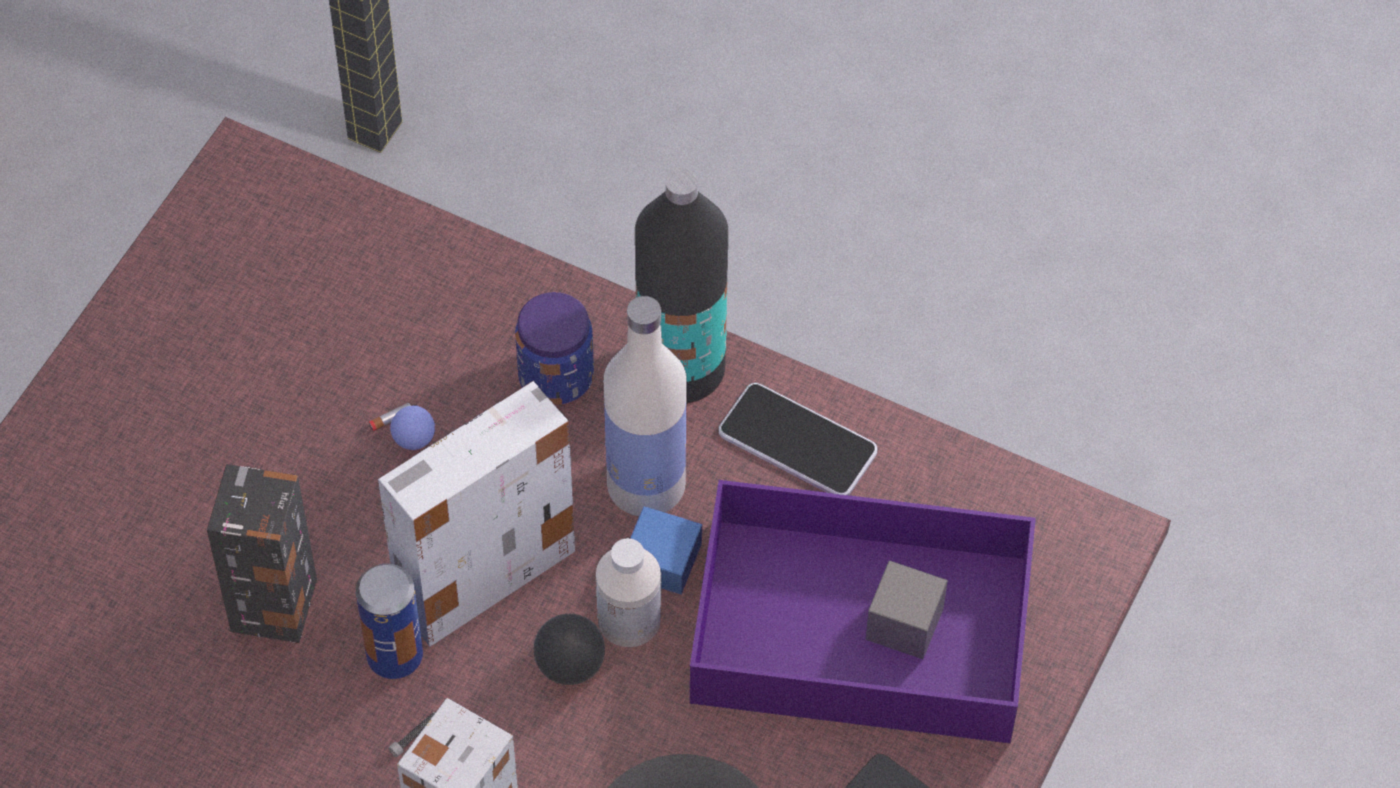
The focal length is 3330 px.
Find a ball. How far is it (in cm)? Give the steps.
Position in the image: (569, 649)
Endpoints: (533, 649), (604, 649)
Apparent size = 604 - 533 = 71 px
True size ≈ 6.5 cm
Distance = focal length * true size / apparent size = 3330 * 6.5 / 71 = 304.9 cm
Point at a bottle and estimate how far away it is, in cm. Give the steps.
Position in the image: (628, 594)
Endpoints: (597, 593), (660, 593)
Apparent size = 660 - 597 = 63 px
True size ≈ 5.8 cm
Distance = focal length * true size / apparent size = 3330 * 5.8 / 63 = 306.6 cm
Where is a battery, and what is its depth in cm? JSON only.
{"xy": [385, 418], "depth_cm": 325.6}
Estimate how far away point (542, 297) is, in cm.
322.7
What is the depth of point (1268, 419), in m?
4.392
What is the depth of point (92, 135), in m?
4.628
